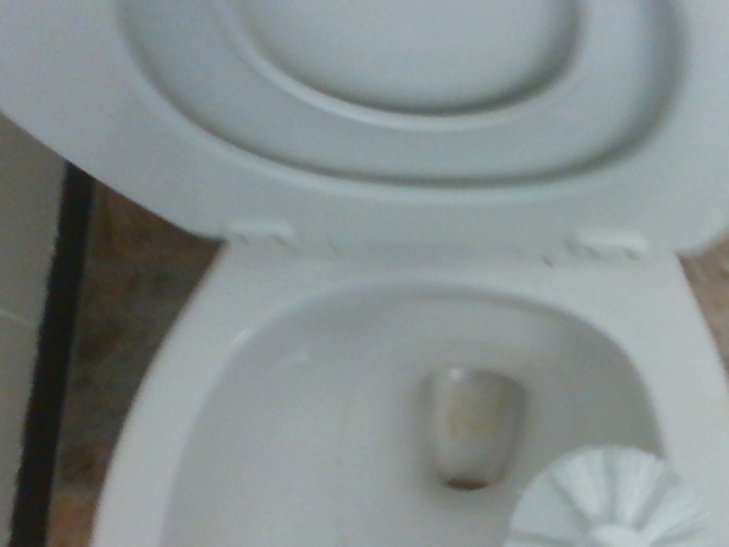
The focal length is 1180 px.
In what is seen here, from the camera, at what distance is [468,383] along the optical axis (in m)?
0.897

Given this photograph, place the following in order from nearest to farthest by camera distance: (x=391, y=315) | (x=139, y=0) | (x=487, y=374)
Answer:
1. (x=139, y=0)
2. (x=391, y=315)
3. (x=487, y=374)

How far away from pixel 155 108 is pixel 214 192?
2.95 inches

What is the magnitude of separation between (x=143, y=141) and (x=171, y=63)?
0.056m

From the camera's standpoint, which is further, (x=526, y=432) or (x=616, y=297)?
(x=526, y=432)

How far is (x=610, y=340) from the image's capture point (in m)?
0.633

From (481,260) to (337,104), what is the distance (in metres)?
0.154

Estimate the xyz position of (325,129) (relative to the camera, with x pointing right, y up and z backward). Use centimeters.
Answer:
(-1.7, 6.3, -52.8)

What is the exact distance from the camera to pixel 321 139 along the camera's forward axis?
0.534m

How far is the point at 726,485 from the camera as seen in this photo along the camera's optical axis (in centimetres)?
59.8

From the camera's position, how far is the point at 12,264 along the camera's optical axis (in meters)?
0.819

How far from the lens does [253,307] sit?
2.069 ft

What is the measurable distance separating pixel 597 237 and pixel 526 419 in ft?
0.871

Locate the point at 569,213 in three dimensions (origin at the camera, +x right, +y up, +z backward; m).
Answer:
(0.100, 0.029, -0.574)

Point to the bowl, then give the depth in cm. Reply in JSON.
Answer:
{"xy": [145, 530], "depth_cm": 62.1}

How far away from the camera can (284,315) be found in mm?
643

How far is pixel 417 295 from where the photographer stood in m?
0.667

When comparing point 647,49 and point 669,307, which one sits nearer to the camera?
point 647,49
